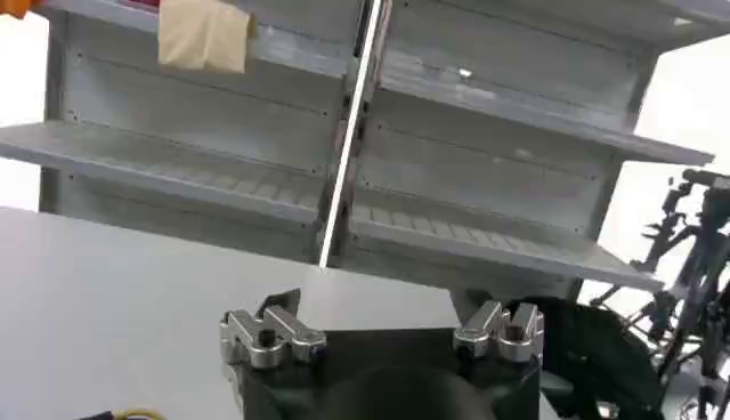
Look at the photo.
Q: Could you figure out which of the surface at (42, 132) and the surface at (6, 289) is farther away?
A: surface at (42, 132)
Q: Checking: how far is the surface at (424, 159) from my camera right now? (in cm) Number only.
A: 133.0
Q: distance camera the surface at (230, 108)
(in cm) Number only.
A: 124.4
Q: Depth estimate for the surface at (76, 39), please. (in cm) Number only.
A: 116.3
